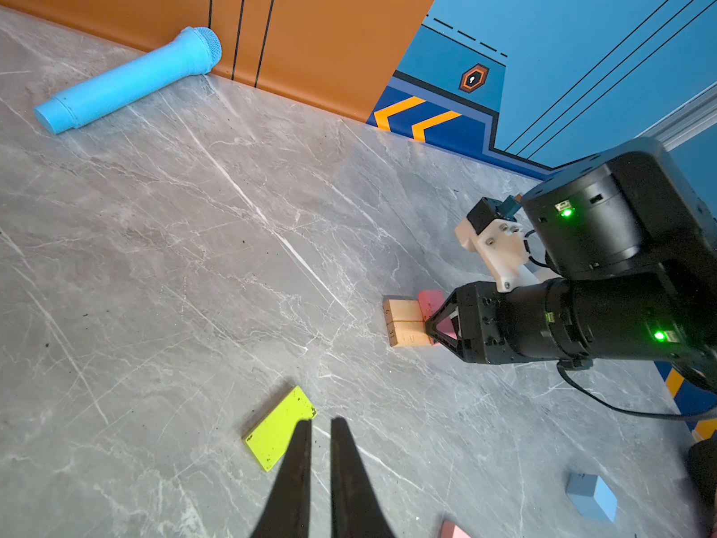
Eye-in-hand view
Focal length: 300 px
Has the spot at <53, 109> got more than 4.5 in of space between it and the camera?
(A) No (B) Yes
B

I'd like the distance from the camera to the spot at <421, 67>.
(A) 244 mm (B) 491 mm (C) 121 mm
B

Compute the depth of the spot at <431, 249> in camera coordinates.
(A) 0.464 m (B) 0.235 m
A

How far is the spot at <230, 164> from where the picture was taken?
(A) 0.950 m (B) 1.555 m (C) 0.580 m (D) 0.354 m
D

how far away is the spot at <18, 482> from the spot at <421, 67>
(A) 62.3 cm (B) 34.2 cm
A

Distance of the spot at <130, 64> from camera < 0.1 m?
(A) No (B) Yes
A

